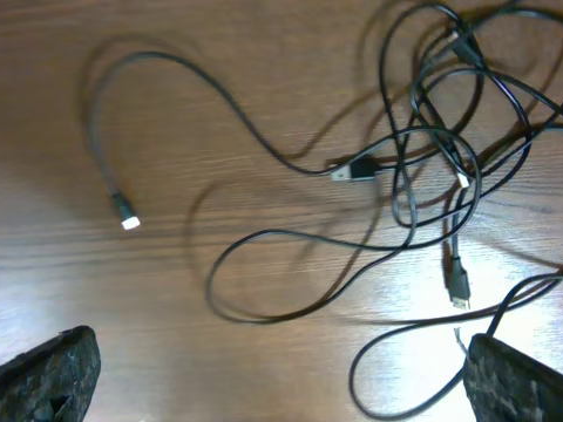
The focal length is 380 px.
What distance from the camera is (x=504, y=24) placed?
0.230 metres

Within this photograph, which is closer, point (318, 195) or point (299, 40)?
point (299, 40)

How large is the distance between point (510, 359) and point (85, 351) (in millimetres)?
93

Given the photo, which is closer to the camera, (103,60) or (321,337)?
(103,60)

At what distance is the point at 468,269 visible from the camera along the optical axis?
292 millimetres

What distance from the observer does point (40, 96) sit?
257mm

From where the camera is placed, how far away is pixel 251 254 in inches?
11.60

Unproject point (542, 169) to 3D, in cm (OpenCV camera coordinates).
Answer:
(18.2, -2.9, 26.2)

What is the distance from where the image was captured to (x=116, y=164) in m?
0.272

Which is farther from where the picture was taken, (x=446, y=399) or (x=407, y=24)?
(x=446, y=399)

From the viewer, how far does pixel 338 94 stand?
0.818ft

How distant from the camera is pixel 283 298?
1.010 ft

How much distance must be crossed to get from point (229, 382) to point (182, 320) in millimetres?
76

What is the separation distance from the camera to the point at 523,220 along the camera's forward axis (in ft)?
0.907

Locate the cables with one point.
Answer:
(438, 148)

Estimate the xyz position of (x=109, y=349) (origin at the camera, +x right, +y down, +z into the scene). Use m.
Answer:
(-0.151, 0.122, 0.335)

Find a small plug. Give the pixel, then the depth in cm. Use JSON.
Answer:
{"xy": [129, 220], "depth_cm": 28.3}

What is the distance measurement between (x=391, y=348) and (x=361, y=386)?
0.048m

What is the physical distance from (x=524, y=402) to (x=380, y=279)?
0.755 ft
